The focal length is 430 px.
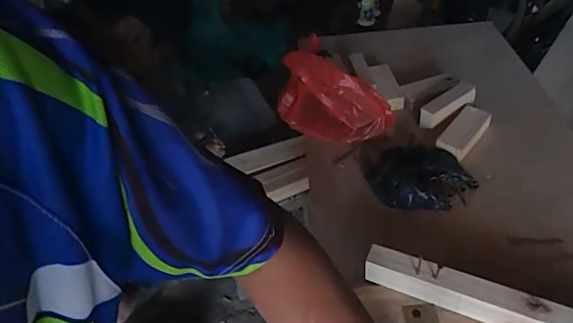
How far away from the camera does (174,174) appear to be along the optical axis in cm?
29.0

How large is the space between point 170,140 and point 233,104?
153.4cm

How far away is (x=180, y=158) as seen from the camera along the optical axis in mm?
289

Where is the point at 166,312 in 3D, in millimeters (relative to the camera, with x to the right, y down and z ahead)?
(-427, 544, 1622)

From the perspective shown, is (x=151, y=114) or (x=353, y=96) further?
(x=353, y=96)

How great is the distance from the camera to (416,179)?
780 mm

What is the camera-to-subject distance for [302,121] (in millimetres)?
969

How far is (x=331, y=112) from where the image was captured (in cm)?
93.6

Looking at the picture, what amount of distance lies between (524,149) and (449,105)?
183 millimetres

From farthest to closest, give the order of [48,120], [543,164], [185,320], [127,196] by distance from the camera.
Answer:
1. [185,320]
2. [543,164]
3. [127,196]
4. [48,120]

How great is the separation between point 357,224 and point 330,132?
22.1cm

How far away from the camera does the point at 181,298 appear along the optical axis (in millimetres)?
1655

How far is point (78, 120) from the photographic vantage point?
231 mm

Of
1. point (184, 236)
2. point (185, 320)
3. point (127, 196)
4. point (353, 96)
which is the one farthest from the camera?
point (185, 320)

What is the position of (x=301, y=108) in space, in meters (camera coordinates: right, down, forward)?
(0.035, -0.116, 0.957)

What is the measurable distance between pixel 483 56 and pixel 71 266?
1113mm

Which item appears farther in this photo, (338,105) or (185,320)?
(185,320)

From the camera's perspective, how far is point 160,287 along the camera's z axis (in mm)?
1726

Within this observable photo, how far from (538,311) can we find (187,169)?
0.537 m

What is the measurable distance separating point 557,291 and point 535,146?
0.298 m

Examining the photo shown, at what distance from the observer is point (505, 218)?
0.738m

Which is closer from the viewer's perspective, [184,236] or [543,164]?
[184,236]

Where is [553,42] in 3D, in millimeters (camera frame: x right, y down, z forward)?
(1234, -550, 1900)
